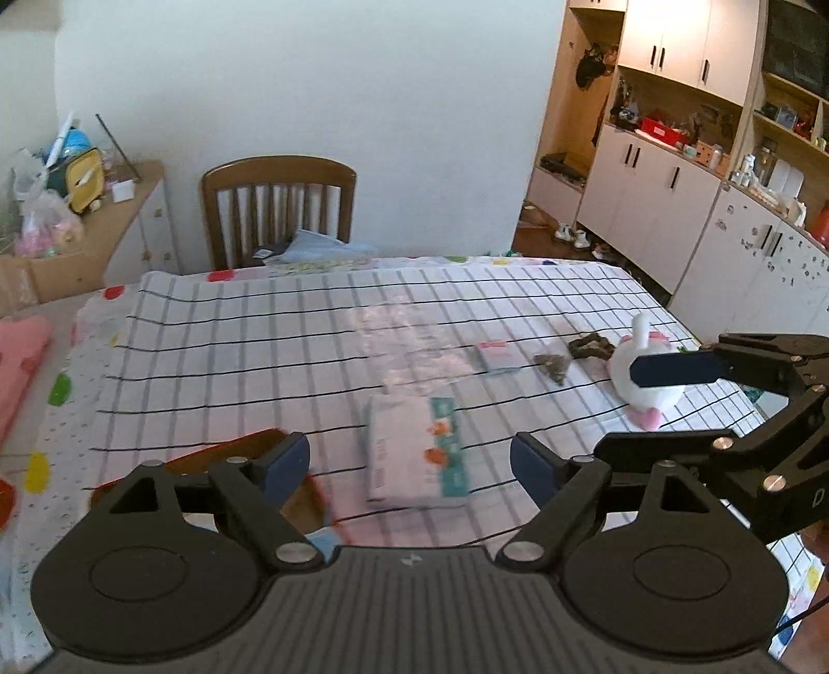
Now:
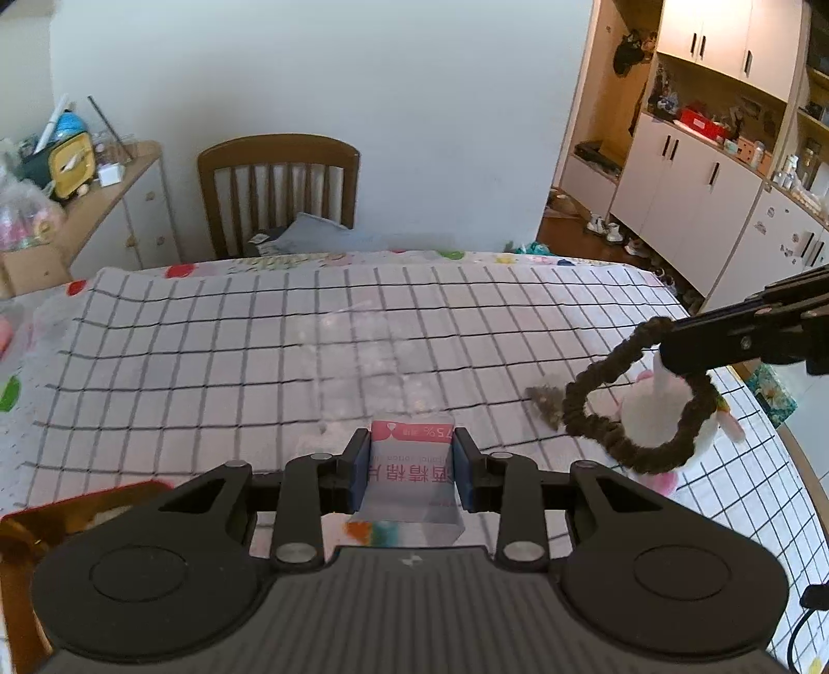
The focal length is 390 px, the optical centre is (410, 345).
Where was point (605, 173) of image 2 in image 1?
[571, 183]
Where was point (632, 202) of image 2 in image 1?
[598, 210]
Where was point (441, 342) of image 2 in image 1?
[463, 326]
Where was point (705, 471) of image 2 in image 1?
[682, 414]
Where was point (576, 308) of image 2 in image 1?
[563, 297]
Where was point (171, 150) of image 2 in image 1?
[174, 170]
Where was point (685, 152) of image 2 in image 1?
[647, 159]
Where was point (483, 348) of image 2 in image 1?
[496, 329]
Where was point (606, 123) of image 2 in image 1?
[570, 135]
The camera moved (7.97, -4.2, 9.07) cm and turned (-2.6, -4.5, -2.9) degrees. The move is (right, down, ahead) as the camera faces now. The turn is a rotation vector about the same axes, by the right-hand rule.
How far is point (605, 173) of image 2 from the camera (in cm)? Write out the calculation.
In image 1: (571, 183)
Lens distortion: too large to triangulate
Depth ≈ 233.4 cm
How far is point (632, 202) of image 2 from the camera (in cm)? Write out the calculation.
In image 1: (598, 210)
Lens distortion: too large to triangulate
Depth ≈ 215.8 cm
